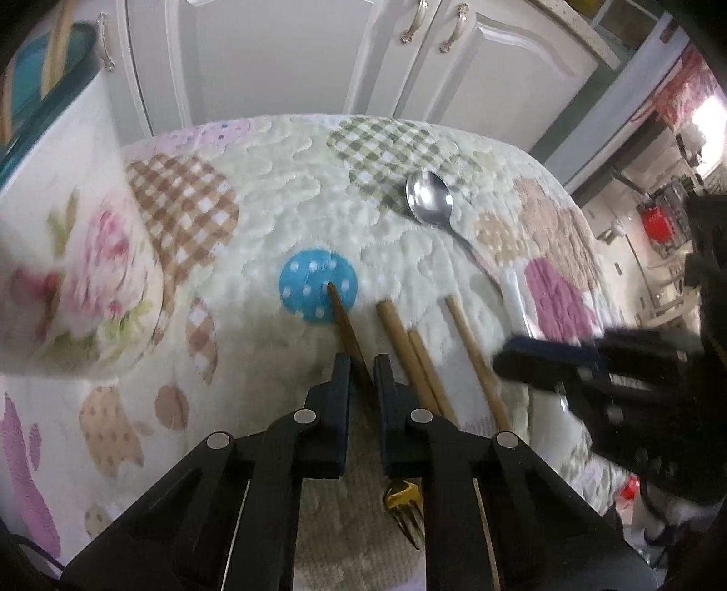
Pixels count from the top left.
Depth of point x=162, y=95 from the viewer? Round it. Answer: Somewhere near 26 centimeters.
Order point x=255, y=408 and point x=443, y=277 by distance to the camera: which is closest? Answer: Point x=255, y=408 is closest.
Would point x=341, y=453 be more than 10 centimeters from the camera in this shot? Answer: no
Which one is less deep in the scene, point x=201, y=338 or point x=571, y=328? Answer: It's point x=201, y=338.
